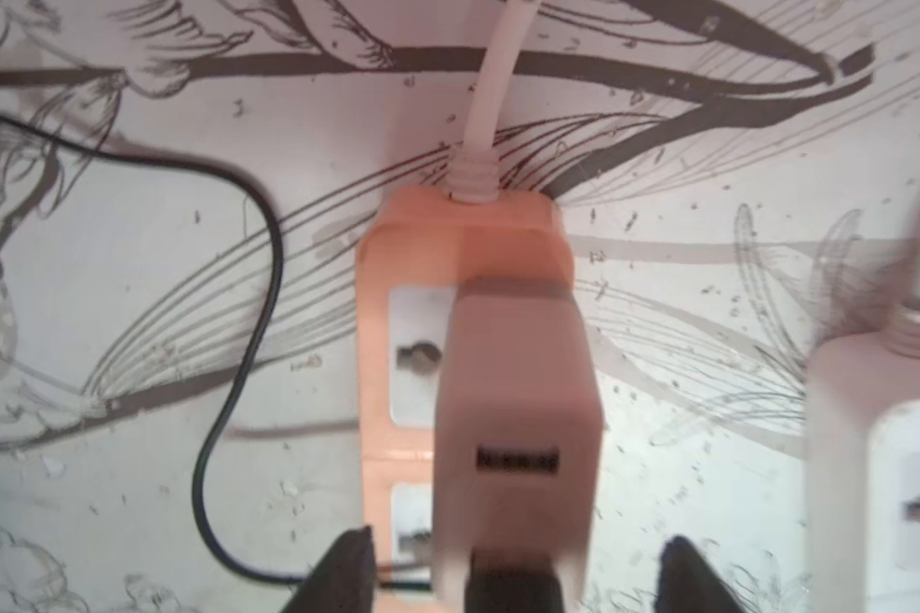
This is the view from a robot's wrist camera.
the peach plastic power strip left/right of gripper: Left
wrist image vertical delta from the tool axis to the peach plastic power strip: 0.03 m up
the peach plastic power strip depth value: 0.12 m
